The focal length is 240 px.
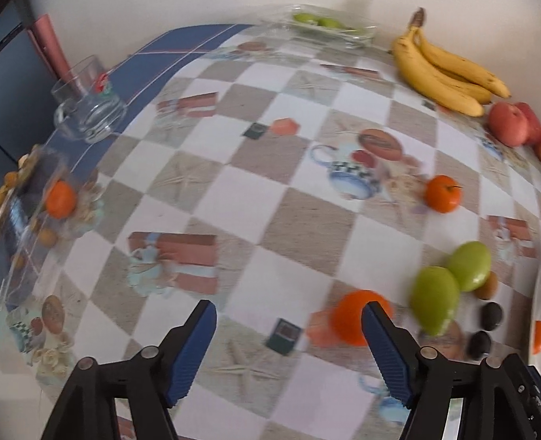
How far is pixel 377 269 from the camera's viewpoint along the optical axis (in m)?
0.176

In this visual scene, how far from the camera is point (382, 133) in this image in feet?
0.768

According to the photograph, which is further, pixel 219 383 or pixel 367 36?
pixel 367 36

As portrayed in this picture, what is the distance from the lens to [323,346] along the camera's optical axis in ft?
0.506

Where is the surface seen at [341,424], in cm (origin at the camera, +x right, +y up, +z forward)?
(4.9, -14.9, 12.6)

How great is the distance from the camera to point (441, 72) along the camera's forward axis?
261 mm

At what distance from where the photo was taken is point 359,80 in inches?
10.95

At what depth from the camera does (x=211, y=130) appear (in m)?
0.252

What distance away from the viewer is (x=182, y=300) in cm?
17.6

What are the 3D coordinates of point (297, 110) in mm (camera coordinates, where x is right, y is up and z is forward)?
(29, 125, 255)

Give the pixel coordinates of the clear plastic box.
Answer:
(17,244)

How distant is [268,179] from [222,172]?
0.046 metres

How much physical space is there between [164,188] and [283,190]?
0.117 metres

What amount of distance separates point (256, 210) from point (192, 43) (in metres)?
0.429

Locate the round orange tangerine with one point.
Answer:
(356, 321)

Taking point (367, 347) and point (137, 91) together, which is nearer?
point (367, 347)

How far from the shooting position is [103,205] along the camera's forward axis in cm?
22.4

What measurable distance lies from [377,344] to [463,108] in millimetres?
345

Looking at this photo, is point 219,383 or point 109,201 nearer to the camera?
point 219,383
